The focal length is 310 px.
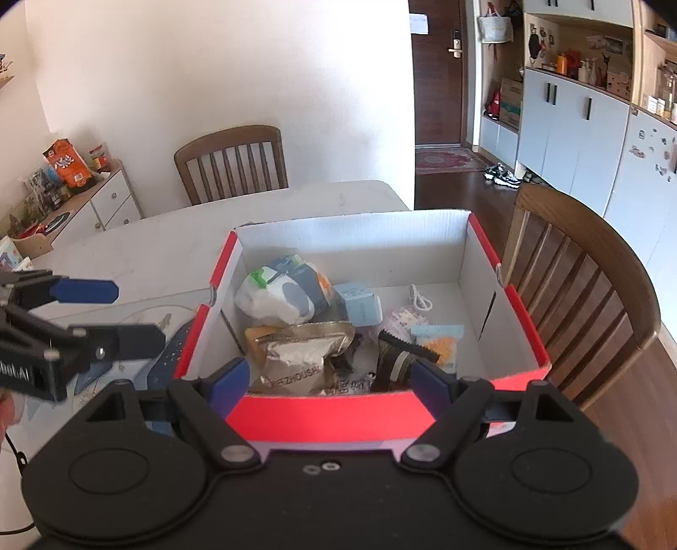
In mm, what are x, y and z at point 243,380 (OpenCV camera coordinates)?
(-36, 36, 121)

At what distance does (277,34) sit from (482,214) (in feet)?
5.38

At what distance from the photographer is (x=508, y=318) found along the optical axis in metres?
0.25

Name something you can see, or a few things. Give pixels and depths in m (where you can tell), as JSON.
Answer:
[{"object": "brown door", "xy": [436, 72], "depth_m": 2.272}, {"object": "orange snack bag", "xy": [68, 163]}, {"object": "white marble-look table", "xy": [178, 237], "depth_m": 0.576}, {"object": "dark wood floor", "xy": [478, 191], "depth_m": 2.116}, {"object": "red box", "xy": [339, 417], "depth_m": 0.218}, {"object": "wooden slat-back chair", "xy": [232, 163], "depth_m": 1.197}]

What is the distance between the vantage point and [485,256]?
0.29 meters

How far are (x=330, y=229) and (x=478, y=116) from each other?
290.2 centimetres

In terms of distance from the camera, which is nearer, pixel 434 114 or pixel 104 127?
pixel 104 127

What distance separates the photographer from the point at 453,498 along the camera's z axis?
1.73 inches

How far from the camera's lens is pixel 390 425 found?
0.767 ft

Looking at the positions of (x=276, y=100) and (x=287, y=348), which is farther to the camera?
(x=276, y=100)

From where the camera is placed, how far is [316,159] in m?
1.25

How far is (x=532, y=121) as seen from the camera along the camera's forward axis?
1.71 m

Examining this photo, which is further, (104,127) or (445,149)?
(445,149)

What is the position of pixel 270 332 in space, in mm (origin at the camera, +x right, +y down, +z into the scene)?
(-59, 41, 300)

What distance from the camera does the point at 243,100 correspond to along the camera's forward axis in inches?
40.78

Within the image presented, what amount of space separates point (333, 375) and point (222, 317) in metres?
0.12

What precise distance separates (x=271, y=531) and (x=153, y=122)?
1.42 m

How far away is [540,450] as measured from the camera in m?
0.05
